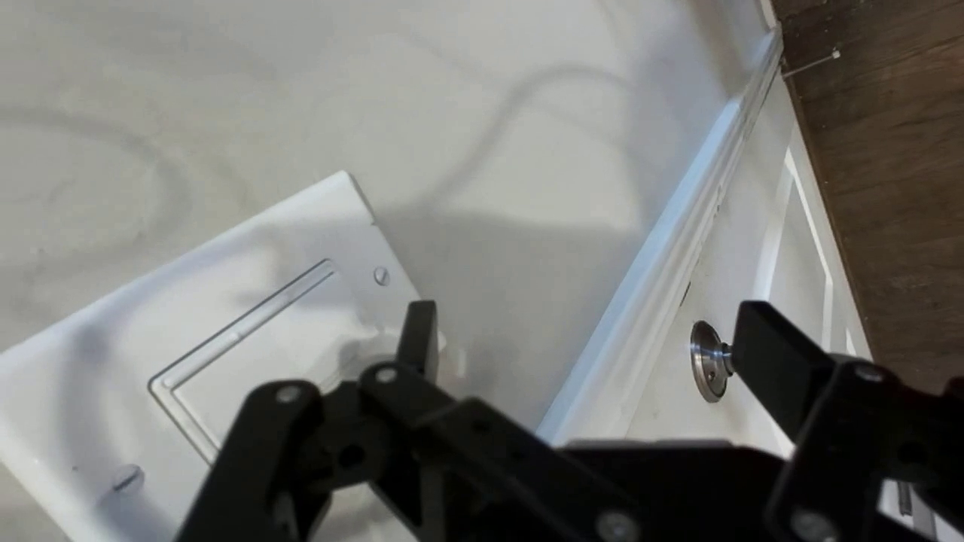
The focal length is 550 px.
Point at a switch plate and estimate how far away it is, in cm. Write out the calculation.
Pixel: (225, 316)
Endpoints: (21, 482), (405, 272)
Span in pixels = sqrt((405 - 21)^2 + (482 - 272)^2) = 438 px
Real span ≈ 12.3 cm
Distance from the camera = focal length * real span / span in pixels = 550 * 12.3 / 438 = 15.4 cm
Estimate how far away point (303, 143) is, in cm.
19.5
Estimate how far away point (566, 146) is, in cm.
34.7
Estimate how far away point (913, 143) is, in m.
1.154
